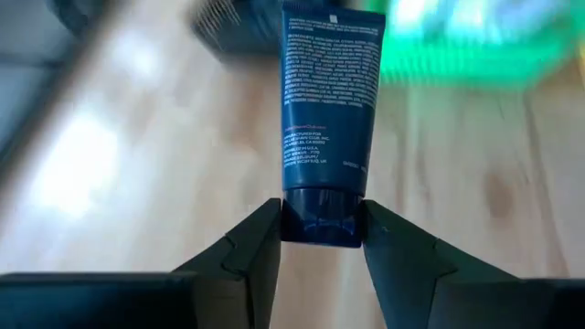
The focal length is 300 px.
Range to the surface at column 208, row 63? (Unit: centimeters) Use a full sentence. In camera coordinates, the surface at column 208, row 63 has a depth of 32.3cm.
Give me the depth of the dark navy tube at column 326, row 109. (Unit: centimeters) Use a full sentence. The dark navy tube at column 326, row 109 sits 10.0cm from the camera.
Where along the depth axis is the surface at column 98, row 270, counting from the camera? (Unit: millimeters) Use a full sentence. Measured from the camera, the surface at column 98, row 270 is 244mm away.
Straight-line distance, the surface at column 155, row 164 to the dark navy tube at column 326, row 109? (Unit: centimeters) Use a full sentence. The vector from the surface at column 155, row 164 to the dark navy tube at column 326, row 109 has a length of 22.8cm.
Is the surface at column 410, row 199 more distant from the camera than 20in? No.
